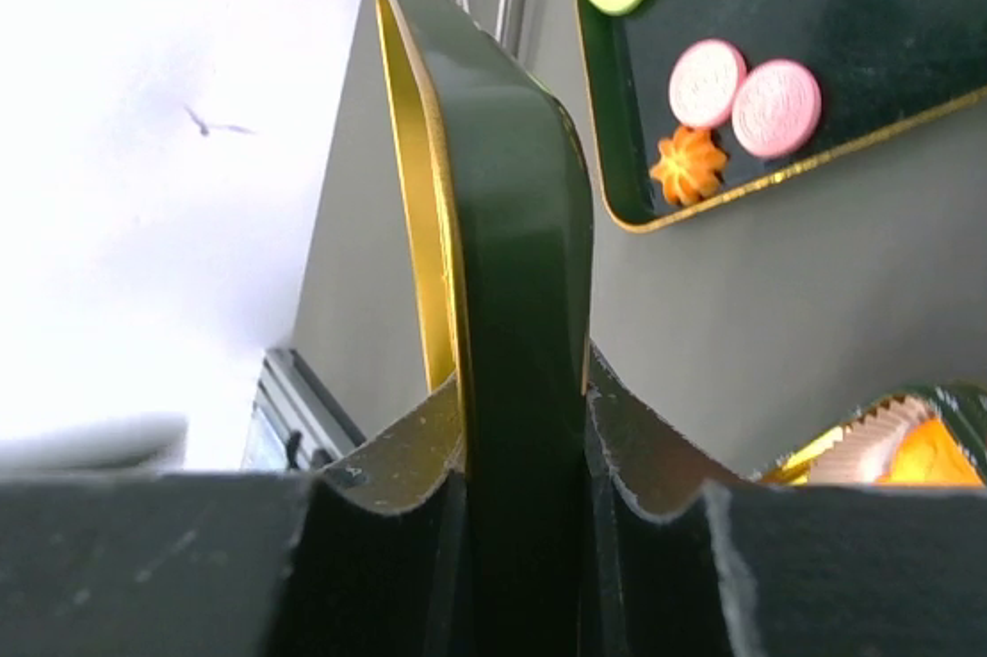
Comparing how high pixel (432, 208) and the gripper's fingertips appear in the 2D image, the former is higher.
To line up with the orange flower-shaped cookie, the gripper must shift right.
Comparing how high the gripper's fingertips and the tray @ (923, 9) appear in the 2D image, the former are lower.
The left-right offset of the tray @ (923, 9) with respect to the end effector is 157 mm right.
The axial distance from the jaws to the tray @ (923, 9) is 178 mm.
